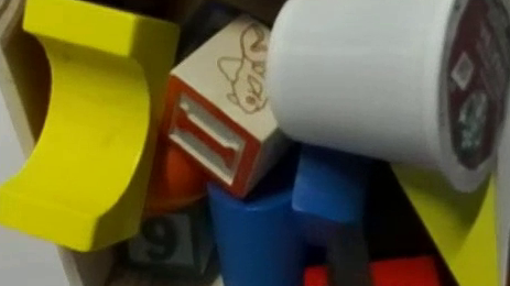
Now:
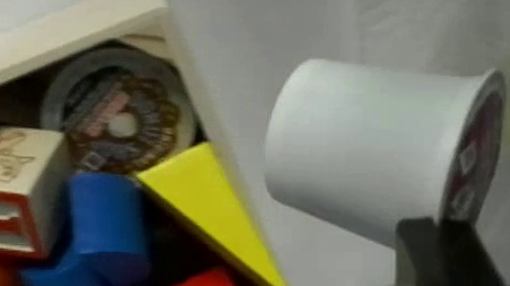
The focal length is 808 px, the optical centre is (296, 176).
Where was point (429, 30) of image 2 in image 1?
out of view
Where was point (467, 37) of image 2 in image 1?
out of view
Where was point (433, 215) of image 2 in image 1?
moved
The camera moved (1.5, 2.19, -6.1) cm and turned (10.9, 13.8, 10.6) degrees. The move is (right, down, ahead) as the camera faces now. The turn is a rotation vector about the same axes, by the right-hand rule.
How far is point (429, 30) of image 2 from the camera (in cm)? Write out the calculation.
In image 1: out of view, so can't triangulate
Estimated depth ≈ 32.9 cm
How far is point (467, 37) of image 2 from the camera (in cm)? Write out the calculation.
In image 1: out of view, so can't triangulate
Estimated depth ≈ 33.4 cm
